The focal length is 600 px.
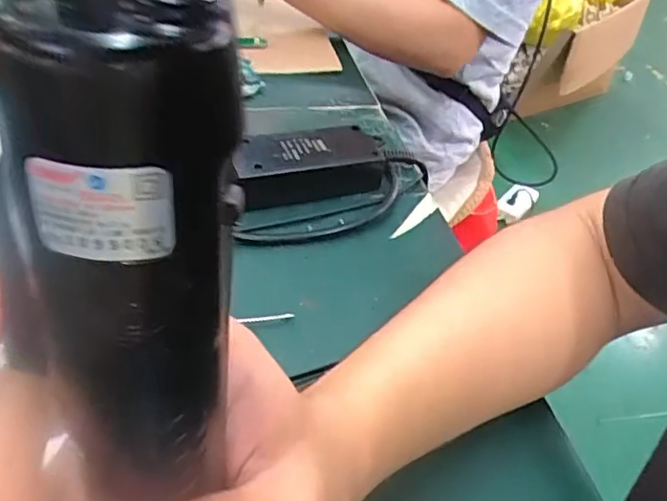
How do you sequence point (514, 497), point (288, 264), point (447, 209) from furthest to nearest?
point (447, 209) → point (288, 264) → point (514, 497)

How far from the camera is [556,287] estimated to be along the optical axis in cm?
30.9

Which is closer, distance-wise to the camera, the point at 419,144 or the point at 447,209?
the point at 419,144

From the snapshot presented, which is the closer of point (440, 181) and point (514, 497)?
point (514, 497)

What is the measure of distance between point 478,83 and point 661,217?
536 millimetres

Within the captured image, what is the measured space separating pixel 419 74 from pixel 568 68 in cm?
135.3

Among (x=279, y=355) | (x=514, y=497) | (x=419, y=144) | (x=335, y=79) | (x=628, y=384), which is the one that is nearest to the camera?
(x=514, y=497)

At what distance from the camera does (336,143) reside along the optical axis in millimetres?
451

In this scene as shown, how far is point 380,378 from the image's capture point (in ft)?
0.802

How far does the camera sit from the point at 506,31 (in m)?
0.659

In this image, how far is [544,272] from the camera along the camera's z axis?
0.317 m

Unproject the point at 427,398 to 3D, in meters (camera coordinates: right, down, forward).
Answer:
(0.040, 0.062, 0.254)

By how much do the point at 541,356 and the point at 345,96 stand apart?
0.350 m

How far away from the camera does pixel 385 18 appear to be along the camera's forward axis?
63.4cm

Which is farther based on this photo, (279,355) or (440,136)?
(440,136)

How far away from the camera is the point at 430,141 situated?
2.658 ft

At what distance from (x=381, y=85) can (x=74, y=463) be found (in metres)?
0.697

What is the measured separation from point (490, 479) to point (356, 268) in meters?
0.159

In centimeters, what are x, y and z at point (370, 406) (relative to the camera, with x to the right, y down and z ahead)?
(1.4, 6.0, 23.3)

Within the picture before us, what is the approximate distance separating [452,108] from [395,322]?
0.562 metres

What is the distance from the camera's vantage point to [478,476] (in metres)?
0.294

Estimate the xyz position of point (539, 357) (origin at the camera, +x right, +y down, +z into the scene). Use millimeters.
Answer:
(101, 52, 297)

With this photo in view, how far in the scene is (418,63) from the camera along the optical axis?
2.338 ft
